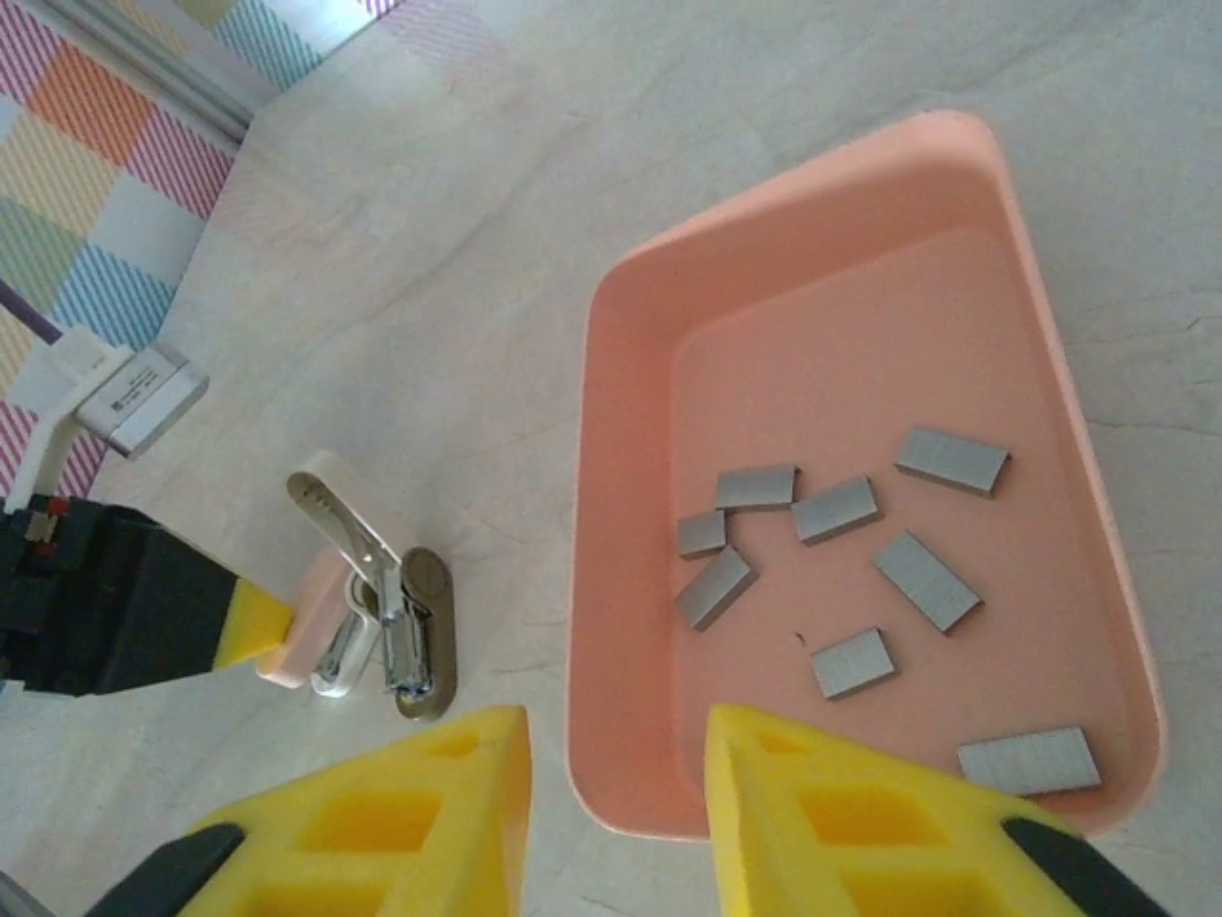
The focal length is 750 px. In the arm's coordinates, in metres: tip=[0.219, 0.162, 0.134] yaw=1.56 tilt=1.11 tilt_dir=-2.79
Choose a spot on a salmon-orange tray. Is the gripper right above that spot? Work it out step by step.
Salmon-orange tray: pixel (621, 575)
Spot straight below the gripper: (912, 816)
Error right in the image ≈ -0.066 m
Error up in the image ≈ 0.069 m
Image right, in the arm's axes = (cos(yaw), sin(yaw)) = (cos(1.56), sin(1.56)) = (0.011, 1.000)
Image up, in the arm's axes = (-sin(yaw), cos(yaw)) = (-1.000, 0.011)
Move = error right × image right + error up × image up = -0.066 × (0.011, 1.000) + 0.069 × (-1.000, 0.011) = (-0.070, -0.065) m
Goal = tip + move = (0.219, 0.162) + (-0.070, -0.065) = (0.149, 0.097) m
Length of the move = √((-0.070)² + (-0.065)²) = 0.096 m
Lined up (within 0.02 m)? 0.096 ≥ 0.02, so no
